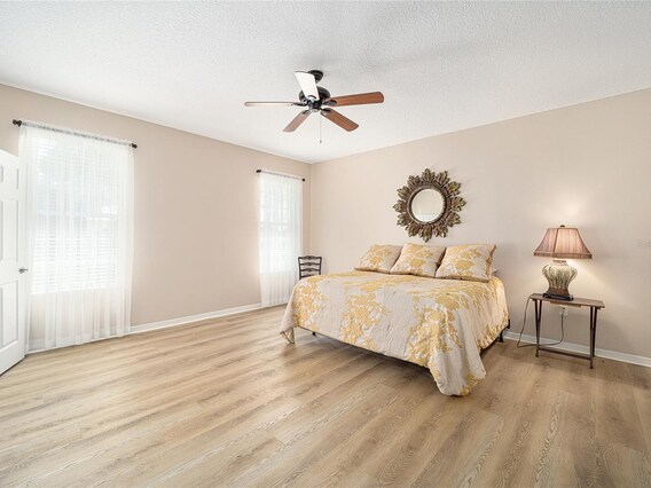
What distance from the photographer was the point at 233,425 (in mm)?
1927

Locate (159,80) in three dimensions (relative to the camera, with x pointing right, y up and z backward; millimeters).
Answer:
(-1554, 1528, -2842)

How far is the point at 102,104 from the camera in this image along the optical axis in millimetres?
3353

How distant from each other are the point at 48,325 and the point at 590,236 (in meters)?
5.67

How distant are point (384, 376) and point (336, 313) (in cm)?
75

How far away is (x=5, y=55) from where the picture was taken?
2418mm

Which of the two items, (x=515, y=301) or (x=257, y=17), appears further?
(x=515, y=301)

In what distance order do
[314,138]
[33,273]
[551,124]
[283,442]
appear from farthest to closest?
[314,138], [551,124], [33,273], [283,442]

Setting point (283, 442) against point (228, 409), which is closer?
point (283, 442)

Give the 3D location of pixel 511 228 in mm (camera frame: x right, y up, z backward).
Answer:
(2233, 185, -3847)

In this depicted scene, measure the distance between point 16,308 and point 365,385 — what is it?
3167 millimetres

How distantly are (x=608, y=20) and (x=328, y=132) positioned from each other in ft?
9.16

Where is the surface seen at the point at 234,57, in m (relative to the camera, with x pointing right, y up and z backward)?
(-0.75, 1.52, -2.50)

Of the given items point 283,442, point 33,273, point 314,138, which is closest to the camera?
point 283,442

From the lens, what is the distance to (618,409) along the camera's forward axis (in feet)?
7.40

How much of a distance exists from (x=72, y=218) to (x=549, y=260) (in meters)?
5.24

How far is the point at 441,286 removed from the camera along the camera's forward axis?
10.1 feet

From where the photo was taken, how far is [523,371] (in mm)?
2863

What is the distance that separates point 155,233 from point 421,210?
365 centimetres

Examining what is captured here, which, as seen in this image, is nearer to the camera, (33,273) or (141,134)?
(33,273)

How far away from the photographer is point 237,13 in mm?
2013

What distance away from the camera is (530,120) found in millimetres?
3722

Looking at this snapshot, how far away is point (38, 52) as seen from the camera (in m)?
2.38
